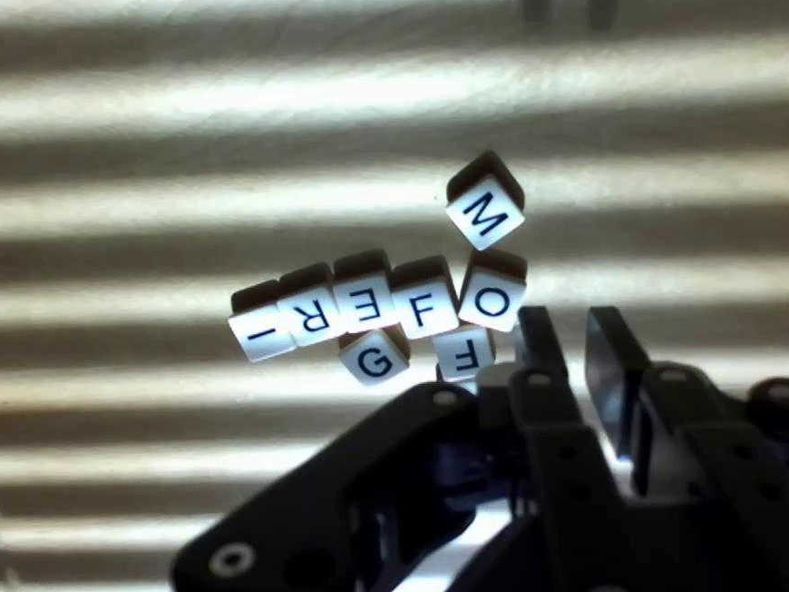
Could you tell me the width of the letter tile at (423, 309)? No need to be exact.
2 cm
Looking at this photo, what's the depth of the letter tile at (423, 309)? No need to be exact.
22 cm
